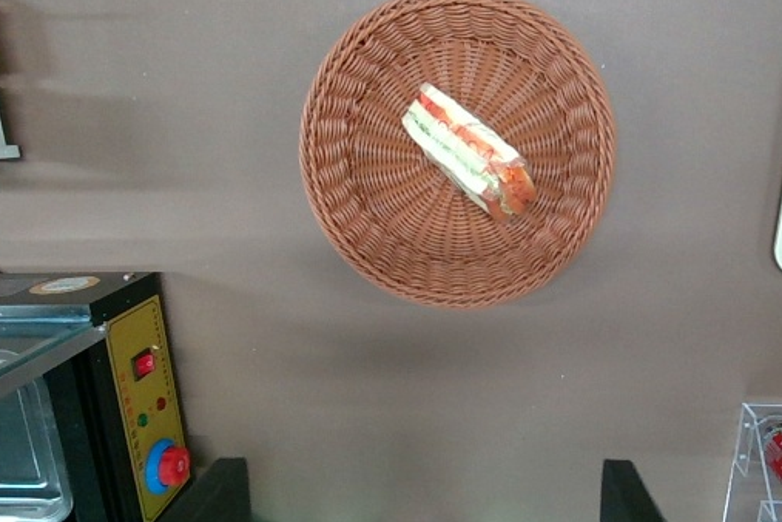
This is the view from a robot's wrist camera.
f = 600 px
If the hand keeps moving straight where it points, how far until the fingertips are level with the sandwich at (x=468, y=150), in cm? It's 35.9 centimeters.
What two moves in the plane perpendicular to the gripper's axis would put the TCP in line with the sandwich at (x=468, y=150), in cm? The gripper should go 0.9 centimeters to the right and 10.0 centimeters up.
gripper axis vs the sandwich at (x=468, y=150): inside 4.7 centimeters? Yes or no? No
